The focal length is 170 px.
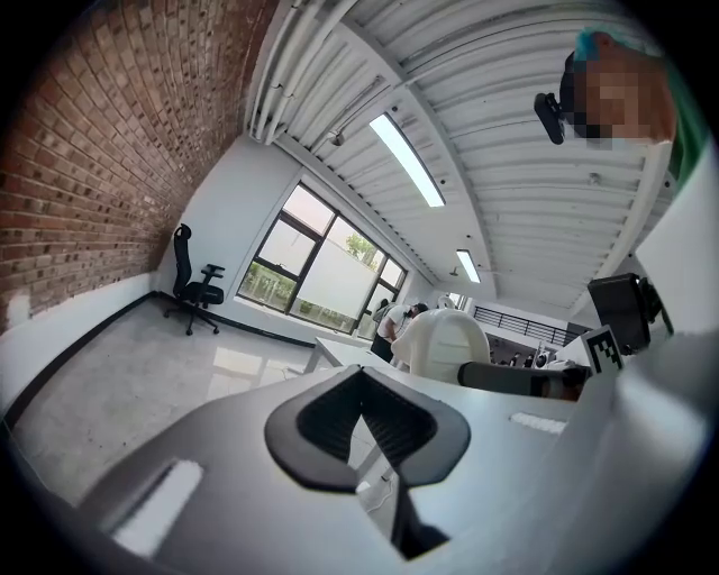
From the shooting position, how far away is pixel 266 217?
2.17 m

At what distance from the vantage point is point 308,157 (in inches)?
86.18

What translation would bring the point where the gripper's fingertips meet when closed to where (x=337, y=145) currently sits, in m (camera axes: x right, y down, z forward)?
(-0.195, -1.473, 1.339)

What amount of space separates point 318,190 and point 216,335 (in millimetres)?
2659

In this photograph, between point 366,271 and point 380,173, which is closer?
point 380,173

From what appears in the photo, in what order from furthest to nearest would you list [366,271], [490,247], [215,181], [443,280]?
[443,280]
[366,271]
[490,247]
[215,181]

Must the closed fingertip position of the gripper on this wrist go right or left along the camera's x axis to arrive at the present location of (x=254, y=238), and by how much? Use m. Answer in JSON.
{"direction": "left", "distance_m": 1.428}

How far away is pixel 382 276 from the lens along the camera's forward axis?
4.19 meters

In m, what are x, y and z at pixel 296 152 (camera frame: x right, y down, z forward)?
(-0.886, -1.954, 2.065)

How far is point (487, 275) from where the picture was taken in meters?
3.11

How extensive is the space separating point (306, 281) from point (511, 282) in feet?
13.87

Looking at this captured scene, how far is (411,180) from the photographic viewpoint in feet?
6.49

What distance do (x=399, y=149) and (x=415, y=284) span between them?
369.2 centimetres

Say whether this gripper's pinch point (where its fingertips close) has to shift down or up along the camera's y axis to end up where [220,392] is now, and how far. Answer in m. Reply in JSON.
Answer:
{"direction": "down", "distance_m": 0.803}

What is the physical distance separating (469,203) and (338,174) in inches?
78.99

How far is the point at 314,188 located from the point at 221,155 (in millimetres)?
1502

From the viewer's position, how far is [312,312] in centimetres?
322.7

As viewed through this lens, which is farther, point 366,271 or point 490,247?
point 366,271

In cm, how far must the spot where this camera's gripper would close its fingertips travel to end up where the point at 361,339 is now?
395.2

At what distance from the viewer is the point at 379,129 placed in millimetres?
1153

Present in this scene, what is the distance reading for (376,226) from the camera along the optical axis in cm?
323.3

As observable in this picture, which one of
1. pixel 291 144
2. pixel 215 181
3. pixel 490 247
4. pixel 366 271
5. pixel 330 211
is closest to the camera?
pixel 215 181

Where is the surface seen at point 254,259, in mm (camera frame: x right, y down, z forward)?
(-1585, -371, 2410)

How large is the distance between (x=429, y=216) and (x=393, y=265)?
196.5 centimetres

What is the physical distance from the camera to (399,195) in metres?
2.40

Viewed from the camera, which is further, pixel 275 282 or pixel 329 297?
pixel 329 297

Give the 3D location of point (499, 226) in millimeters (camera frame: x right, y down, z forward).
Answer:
(1979, -793, 1862)
